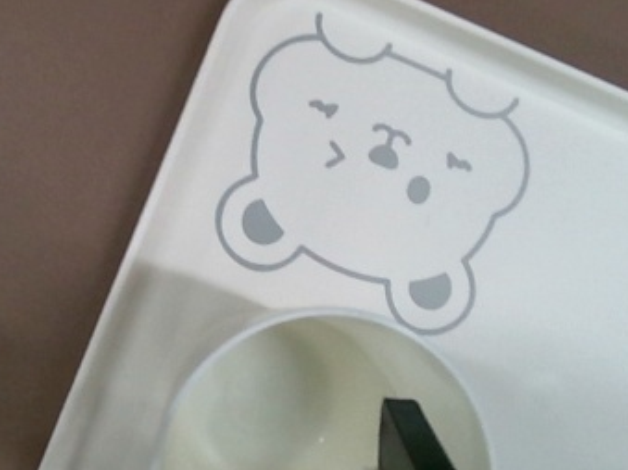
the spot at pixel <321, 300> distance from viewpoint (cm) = 24.6
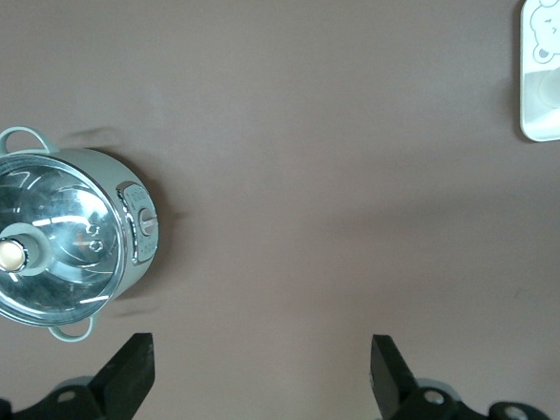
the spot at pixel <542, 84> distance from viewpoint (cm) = 56.2
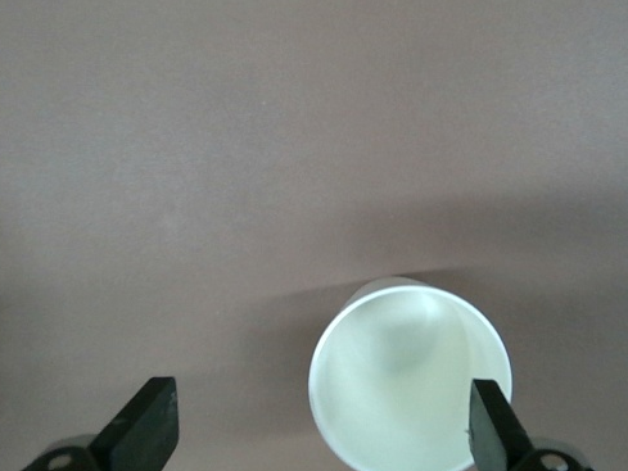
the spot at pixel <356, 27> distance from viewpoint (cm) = 25.7
